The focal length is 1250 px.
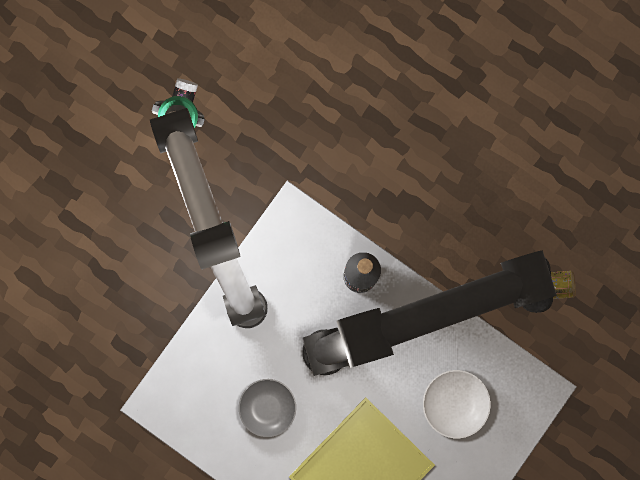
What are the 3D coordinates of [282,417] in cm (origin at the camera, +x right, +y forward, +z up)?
(-8.4, 279.6, -39.6)

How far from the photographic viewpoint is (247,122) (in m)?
3.727

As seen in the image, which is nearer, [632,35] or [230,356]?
[230,356]

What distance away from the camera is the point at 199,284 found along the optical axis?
3.679 meters

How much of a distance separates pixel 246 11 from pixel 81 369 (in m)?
1.168

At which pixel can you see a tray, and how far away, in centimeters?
(365, 451), 279.1 centimeters

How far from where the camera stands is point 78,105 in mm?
3730

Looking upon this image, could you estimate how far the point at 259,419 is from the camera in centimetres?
279.7

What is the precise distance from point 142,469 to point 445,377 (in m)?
1.205

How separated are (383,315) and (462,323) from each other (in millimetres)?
706

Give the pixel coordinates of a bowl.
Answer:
[267,407]

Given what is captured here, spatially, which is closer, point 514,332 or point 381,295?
point 381,295

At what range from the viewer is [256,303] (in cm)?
266.4

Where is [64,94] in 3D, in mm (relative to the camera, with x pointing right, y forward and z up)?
(-760, 3734, 433)

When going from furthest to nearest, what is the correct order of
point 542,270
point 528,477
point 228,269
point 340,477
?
point 528,477, point 340,477, point 228,269, point 542,270

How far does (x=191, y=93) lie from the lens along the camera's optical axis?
104.84 inches

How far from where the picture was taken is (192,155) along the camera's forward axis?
2.370 m

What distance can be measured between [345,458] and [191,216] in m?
0.769

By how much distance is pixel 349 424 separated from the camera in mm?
2797
